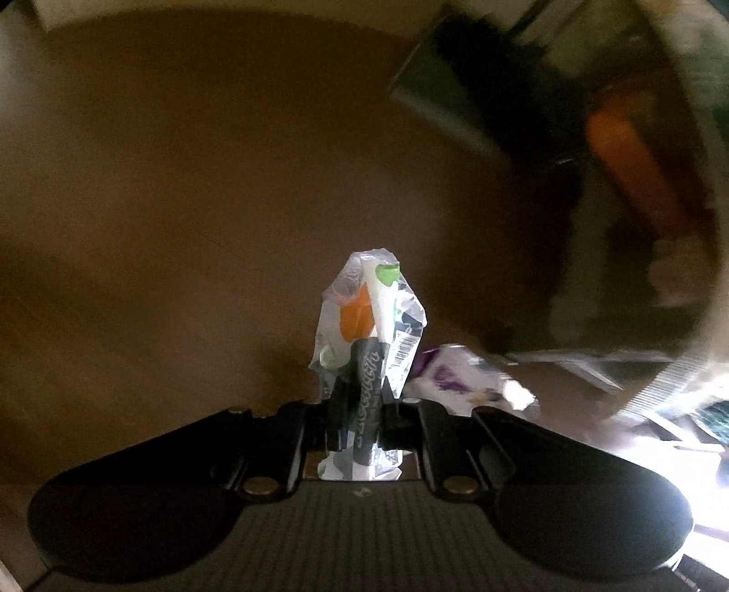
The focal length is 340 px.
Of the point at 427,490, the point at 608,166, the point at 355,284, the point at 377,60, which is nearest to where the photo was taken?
the point at 427,490

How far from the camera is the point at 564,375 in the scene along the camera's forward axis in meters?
0.415

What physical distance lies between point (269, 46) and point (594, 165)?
1.509ft

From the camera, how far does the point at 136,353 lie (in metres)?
0.281

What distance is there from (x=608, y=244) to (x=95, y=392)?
568 mm

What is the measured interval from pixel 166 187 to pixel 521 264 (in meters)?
0.433

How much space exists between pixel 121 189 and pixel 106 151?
0.218 feet

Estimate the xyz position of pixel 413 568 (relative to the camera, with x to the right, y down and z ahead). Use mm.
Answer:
(8, 38, 38)

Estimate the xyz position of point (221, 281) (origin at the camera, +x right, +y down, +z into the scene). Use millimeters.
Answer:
(-135, -20, 312)

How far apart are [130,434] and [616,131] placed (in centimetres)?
65.8

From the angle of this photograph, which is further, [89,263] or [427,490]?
[89,263]

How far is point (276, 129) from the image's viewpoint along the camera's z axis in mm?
345

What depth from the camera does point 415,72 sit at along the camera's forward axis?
0.395m

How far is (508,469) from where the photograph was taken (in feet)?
0.209

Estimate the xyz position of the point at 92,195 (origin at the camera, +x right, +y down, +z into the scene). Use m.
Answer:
(-0.303, -0.121, 0.283)

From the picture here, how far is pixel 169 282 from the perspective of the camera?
11.73 inches

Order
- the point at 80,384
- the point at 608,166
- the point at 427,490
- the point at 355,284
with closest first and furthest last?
the point at 427,490 → the point at 355,284 → the point at 80,384 → the point at 608,166

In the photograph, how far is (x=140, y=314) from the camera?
0.287 metres

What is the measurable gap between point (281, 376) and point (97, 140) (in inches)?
14.46

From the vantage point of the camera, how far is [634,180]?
0.300m

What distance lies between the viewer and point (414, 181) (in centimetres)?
37.9

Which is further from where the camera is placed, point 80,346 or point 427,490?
point 80,346

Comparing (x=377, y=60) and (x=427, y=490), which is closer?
(x=427, y=490)
